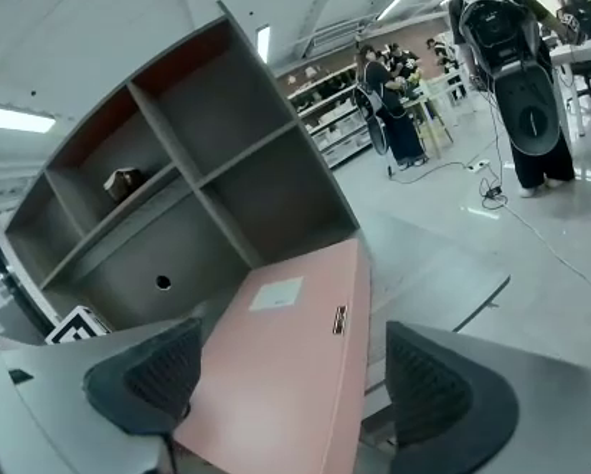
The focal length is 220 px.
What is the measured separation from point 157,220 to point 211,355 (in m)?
0.43

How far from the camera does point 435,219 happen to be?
1.72 m

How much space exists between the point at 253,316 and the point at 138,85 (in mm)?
539

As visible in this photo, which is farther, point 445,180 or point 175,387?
point 445,180

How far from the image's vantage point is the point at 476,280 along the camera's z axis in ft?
0.72

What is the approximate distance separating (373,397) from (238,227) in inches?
19.12

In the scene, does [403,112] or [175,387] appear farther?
[403,112]

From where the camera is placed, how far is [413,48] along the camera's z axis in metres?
3.89

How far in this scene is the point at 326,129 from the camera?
4.81 metres

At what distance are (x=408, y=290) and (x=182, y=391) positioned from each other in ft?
0.93

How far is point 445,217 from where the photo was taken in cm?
164.5

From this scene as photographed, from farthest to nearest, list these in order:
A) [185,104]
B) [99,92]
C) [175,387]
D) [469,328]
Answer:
[99,92] > [185,104] > [469,328] > [175,387]

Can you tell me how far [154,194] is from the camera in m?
0.50

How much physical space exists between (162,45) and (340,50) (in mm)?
4348

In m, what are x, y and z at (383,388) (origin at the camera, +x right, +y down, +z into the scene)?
(0.090, 0.156, 0.193)

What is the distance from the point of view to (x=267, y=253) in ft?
2.04

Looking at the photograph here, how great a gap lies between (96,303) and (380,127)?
3.10m

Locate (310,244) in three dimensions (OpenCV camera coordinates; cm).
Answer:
(3.9, 2.1, 55.8)

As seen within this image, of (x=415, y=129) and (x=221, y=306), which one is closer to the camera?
(x=221, y=306)

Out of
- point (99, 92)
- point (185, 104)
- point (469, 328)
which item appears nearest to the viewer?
point (469, 328)

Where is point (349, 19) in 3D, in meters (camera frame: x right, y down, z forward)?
(1.318, -4.933, 3.509)

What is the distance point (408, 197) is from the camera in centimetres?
225.8

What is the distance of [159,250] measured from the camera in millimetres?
574
